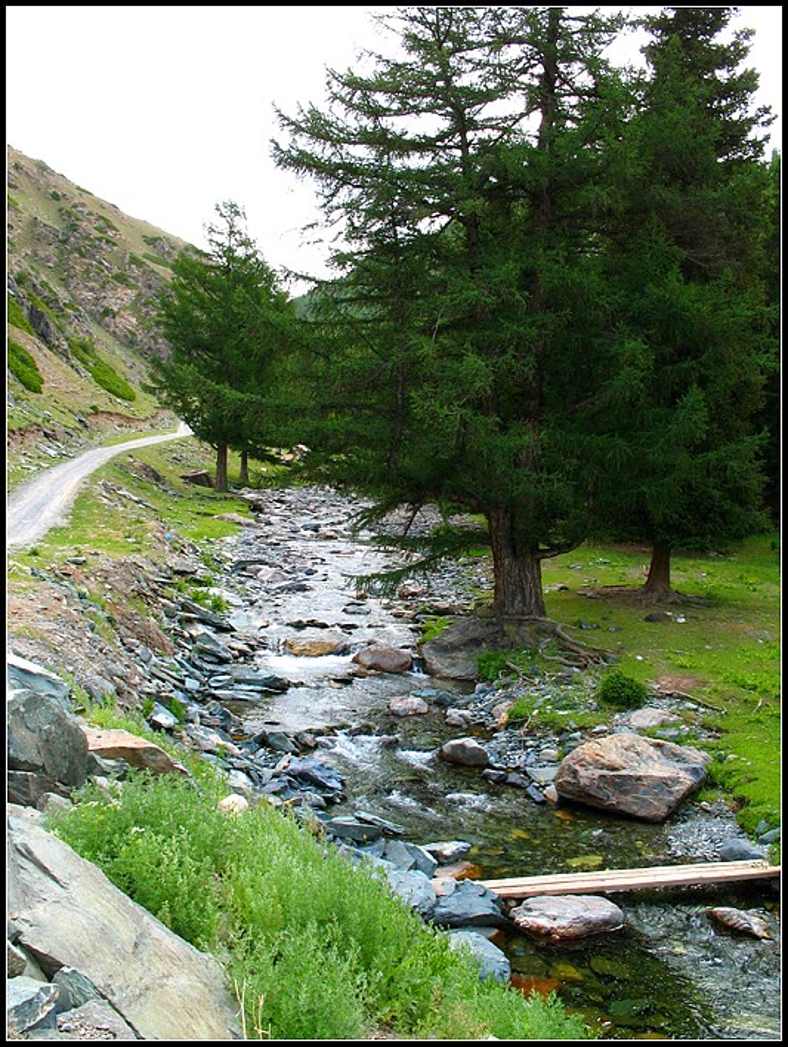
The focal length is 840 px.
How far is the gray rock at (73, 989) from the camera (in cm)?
440.2
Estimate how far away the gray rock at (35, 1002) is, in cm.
407.0
